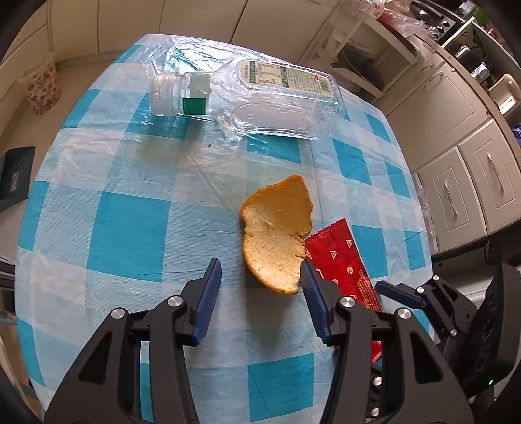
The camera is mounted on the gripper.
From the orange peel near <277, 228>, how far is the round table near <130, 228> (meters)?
0.103 m.
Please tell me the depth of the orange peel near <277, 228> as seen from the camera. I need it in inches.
5.7 in.
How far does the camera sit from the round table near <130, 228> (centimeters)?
11.3 cm.
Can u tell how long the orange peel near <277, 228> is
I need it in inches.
3.0 in.
